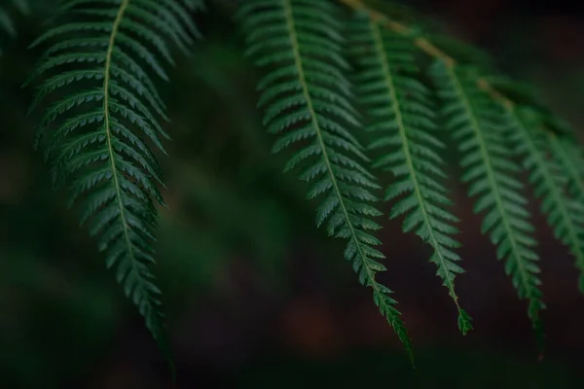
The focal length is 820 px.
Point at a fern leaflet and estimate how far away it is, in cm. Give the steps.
Position in the image: (409, 143)
Endpoints: (368, 17), (464, 333)
Apparent size = √((464 − 368)² + (333 − 17)²) = 330 px
True size ≈ 17.3 cm
Depth = focal length × true size ÷ apparent size = 820 × 17.3 ÷ 330 = 43.0 cm
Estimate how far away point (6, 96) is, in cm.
55.2
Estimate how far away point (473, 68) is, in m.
0.478
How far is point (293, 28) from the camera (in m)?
0.451
